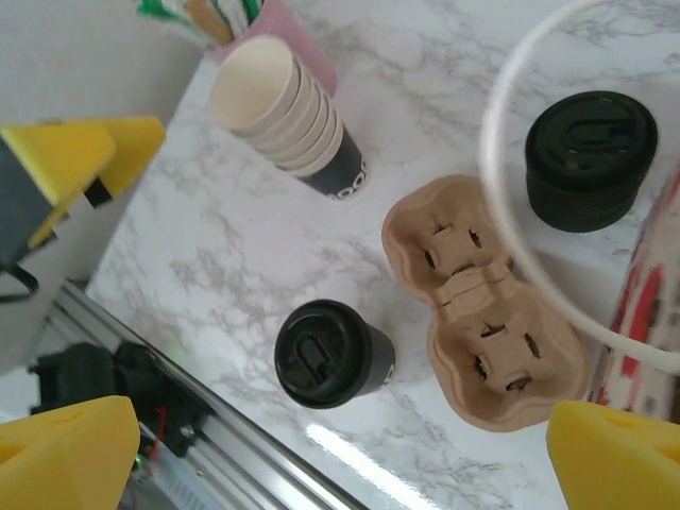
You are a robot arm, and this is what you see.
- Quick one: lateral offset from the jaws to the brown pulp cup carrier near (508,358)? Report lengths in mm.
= right by 137
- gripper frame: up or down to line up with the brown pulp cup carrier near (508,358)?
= down
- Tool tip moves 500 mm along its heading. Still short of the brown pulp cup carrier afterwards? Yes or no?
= No
